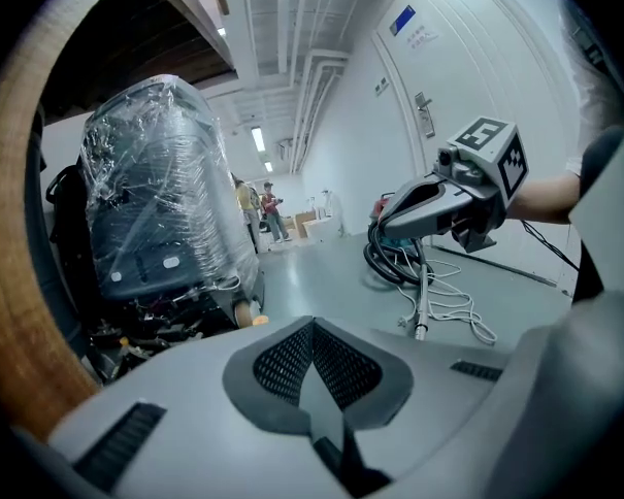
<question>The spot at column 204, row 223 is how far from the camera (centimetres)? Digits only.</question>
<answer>43</answer>
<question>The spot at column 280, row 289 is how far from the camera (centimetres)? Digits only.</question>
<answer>98</answer>
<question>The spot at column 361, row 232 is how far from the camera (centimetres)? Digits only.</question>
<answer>232</answer>
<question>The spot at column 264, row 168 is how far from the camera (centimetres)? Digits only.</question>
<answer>493</answer>
